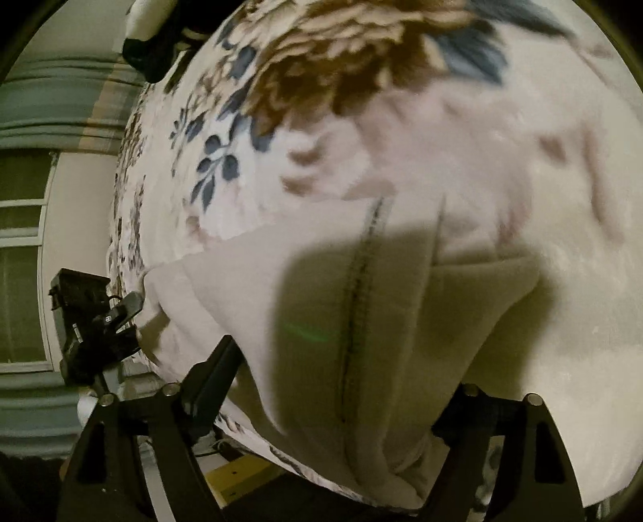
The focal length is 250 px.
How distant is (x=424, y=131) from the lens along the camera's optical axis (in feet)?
0.248

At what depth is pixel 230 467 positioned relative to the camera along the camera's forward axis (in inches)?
30.82

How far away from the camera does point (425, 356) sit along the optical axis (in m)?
0.069

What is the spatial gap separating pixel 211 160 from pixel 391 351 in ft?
0.611

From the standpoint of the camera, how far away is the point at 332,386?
77 mm

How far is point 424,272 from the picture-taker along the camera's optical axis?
7.2 cm

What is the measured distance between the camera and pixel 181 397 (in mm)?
68

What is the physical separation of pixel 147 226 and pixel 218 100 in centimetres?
24.8

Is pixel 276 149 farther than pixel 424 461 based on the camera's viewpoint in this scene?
Yes

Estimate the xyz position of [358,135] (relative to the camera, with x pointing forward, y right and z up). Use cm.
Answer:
(9.3, 1.7, 5.7)

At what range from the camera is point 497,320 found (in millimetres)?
62

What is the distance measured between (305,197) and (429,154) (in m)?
0.060

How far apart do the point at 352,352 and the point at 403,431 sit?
0.034 metres

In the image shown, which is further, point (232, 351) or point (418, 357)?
point (232, 351)

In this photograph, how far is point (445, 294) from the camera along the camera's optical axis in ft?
0.229

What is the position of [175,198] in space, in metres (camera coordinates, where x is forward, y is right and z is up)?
(0.227, -0.153, 0.076)

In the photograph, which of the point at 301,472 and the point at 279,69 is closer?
the point at 279,69
